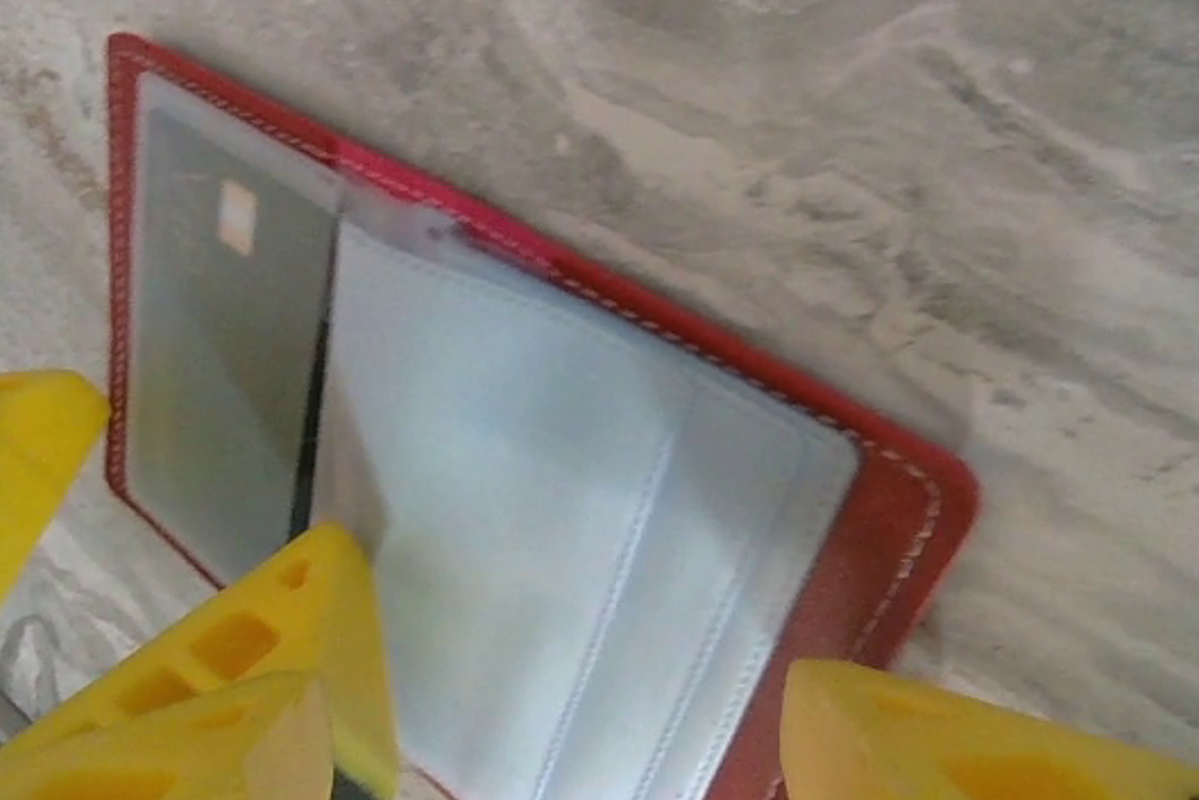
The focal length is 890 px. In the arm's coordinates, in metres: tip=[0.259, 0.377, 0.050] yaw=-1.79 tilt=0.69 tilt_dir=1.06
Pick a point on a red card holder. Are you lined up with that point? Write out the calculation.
Red card holder: pixel (910, 508)
Where the gripper would land, going straight down: (693, 598)
Gap right in the image ~ 0.026 m
Gap up in the image ~ 0.018 m
Image right, in the arm's axes = (cos(yaw), sin(yaw)) = (cos(-1.79), sin(-1.79)) = (-0.217, -0.976)
Image up, in the arm's axes = (-sin(yaw), cos(yaw)) = (0.976, -0.217)
Move = gap right * image right + gap up * image up = 0.026 * (-0.217, -0.976) + 0.018 * (0.976, -0.217) = (0.012, -0.029) m
Goal = tip + move = (0.259, 0.377) + (0.012, -0.029) = (0.271, 0.348) m
Length of the move = sqrt(0.012**2 + (-0.029)**2) = 0.031 m
Lined up (within 0.02 m)? 0.031 >= 0.02, so no
